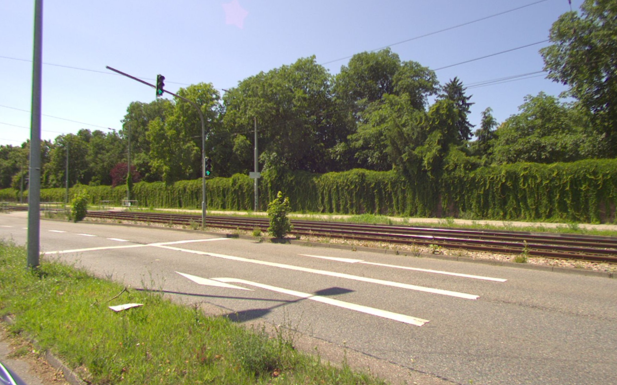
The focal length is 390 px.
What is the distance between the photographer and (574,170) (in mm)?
18128

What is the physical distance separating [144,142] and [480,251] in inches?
2191

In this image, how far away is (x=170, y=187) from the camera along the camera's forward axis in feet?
146

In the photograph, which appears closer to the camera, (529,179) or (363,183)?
(529,179)

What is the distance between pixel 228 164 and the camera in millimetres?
45513

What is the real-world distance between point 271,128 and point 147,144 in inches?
1239

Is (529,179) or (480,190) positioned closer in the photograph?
(529,179)

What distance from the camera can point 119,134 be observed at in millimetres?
72172

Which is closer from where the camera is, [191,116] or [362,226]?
[362,226]

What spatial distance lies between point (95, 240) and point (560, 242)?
15.8 metres

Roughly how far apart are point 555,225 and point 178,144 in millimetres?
41237

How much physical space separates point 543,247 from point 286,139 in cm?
2267

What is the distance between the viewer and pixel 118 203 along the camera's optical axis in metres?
54.6

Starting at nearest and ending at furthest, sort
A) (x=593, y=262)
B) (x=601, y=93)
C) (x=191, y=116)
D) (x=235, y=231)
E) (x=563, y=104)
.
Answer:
(x=593, y=262) < (x=235, y=231) < (x=601, y=93) < (x=563, y=104) < (x=191, y=116)

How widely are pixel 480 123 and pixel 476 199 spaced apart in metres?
23.7

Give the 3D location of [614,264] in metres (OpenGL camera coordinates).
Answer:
(6.83, -1.56, -8.48)

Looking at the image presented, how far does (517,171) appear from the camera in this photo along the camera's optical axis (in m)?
19.8

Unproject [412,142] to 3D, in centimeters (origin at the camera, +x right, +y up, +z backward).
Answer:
(651, 300, -2424)

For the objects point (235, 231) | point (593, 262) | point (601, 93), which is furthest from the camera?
point (601, 93)

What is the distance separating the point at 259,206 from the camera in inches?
1352

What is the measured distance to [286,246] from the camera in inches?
490

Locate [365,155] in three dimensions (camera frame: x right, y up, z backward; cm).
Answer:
(430, 268, -2926)

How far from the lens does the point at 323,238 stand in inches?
580
